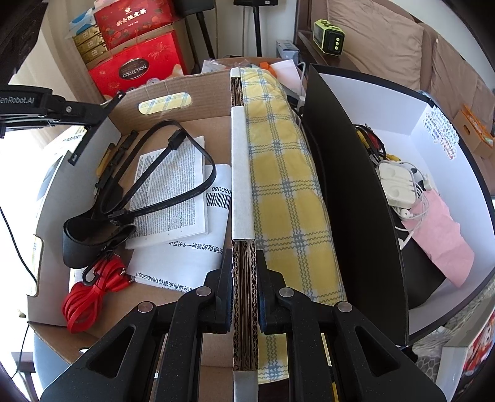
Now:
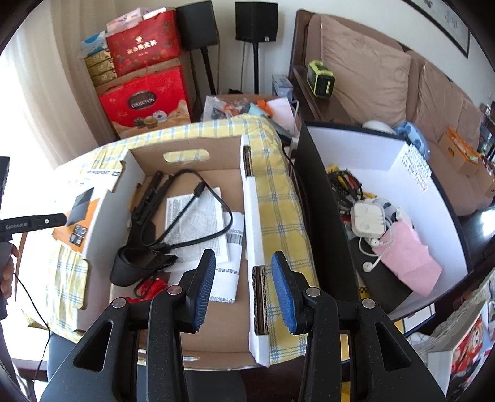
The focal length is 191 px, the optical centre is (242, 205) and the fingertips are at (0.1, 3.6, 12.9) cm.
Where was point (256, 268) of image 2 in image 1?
[239, 242]
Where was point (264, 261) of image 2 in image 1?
[254, 232]
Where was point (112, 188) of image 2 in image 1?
[74, 150]
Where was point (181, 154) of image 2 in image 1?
[158, 102]
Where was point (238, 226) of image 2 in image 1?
[224, 182]
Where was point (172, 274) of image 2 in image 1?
[136, 251]
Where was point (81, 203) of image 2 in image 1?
[50, 174]
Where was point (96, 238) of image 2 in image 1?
[49, 209]
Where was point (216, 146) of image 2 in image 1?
[199, 86]
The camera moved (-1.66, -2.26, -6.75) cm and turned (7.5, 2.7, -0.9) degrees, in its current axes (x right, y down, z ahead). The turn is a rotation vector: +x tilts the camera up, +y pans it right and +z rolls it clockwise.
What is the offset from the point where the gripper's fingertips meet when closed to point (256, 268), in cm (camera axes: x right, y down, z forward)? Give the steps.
Match in image 1: (239, 242)
Lens distortion: small
With the camera's turn undone = (239, 242) rotated by (-7.5, -2.7, 0.9) degrees = (229, 269)
Disparity in x = 229 - 256 = -27 px
Pixels from centre = 229 - 242 = -13 px
Depth = (focal length * move right - pixels from centre * move ahead) / disparity = (191 * (-1.66) - (-13) * (-6.75)) / (-27) = (-317.06 - 87.75) / (-27) = -404.81 / (-27) = 15.0 cm
Right of the camera: about 1.1 cm
Down from the camera: about 5.1 cm
From the fingertips = (right, down, depth) - fingertips = (1.1, 5.1, 15.0) - (0.1, 3.6, 12.9) = (1.0, 1.5, 2.1) cm
Between the fingers? no
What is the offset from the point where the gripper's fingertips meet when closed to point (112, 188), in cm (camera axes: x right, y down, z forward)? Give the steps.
Match in image 1: (74, 150)
Lens distortion: too large to triangulate
Estimated depth: about 20.9 cm
Right of the camera: about -17.2 cm
Down from the camera: about -2.2 cm
From the fingertips = (right, down, depth) - fingertips = (-17.2, -2.2, 20.9) - (0.1, 3.6, 12.9) = (-17.3, -5.8, 8.0) cm
Between the fingers? no
